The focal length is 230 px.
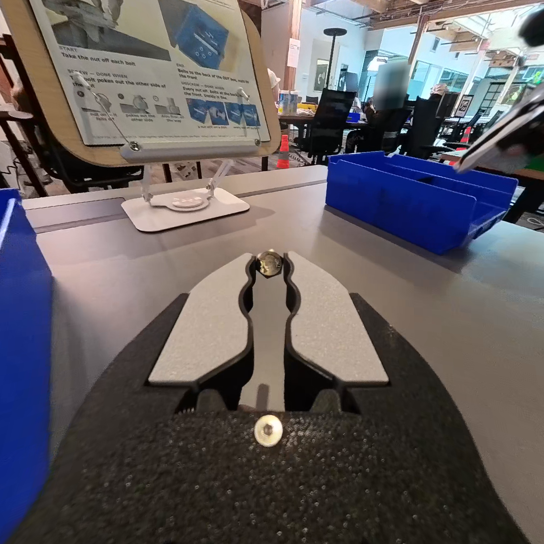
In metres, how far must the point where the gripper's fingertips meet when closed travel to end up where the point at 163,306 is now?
0.17

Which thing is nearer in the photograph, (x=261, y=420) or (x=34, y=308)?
(x=261, y=420)

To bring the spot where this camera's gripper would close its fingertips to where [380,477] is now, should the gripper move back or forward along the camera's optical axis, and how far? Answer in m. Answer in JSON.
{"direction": "back", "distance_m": 0.101}

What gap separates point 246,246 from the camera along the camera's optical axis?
1.218 ft

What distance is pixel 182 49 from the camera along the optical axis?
33.2 cm

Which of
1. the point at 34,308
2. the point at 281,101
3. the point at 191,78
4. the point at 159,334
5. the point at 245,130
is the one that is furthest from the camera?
the point at 281,101

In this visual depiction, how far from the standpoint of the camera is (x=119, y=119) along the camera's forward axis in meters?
0.29

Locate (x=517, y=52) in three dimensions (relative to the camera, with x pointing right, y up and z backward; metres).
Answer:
(5.165, 4.611, -4.796)

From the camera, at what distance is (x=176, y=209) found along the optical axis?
0.45m

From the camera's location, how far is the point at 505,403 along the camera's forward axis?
193mm

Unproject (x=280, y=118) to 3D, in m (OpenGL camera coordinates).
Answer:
(0.093, 1.600, -2.376)

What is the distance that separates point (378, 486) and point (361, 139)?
13.702 feet

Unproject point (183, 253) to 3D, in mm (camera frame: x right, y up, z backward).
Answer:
(-134, 28, -344)

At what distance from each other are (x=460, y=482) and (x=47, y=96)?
0.43 m

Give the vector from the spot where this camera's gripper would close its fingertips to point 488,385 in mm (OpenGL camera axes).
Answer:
(197, -111, -62)

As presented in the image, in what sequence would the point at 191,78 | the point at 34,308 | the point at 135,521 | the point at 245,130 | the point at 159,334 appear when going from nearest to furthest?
1. the point at 135,521
2. the point at 159,334
3. the point at 34,308
4. the point at 191,78
5. the point at 245,130

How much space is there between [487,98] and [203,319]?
7.82 metres

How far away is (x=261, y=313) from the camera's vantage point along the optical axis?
258 mm

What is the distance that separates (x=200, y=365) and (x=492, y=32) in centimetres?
868.1

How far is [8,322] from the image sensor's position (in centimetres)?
13.8

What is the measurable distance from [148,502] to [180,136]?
397 mm

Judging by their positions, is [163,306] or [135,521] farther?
[163,306]

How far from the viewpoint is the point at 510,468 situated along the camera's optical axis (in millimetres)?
158

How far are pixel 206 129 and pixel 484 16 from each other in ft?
27.69

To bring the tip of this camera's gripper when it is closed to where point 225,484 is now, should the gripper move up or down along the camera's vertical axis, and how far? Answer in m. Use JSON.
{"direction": "down", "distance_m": 0.048}

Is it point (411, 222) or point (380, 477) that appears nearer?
point (380, 477)

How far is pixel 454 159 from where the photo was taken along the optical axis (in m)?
1.42
